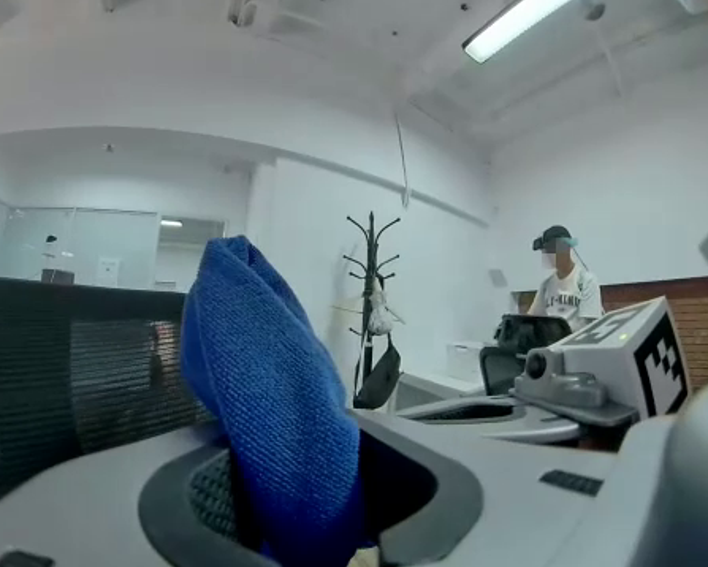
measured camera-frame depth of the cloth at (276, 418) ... 0.06 meters
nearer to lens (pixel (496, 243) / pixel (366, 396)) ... Pixel (366, 396)
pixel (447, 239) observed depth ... 2.18 meters
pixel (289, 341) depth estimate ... 0.08 meters
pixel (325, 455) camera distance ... 0.07 meters
